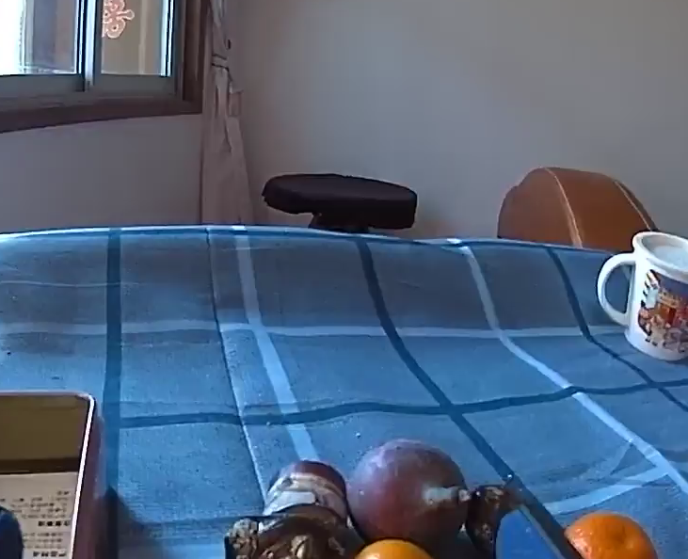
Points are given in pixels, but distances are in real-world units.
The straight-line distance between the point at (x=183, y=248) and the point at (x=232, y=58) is 2.18m.
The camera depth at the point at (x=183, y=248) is 0.44m.
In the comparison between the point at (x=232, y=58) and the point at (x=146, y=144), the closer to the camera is the point at (x=146, y=144).
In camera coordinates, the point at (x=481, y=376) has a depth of 0.40m.
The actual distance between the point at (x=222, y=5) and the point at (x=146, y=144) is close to 0.72m.
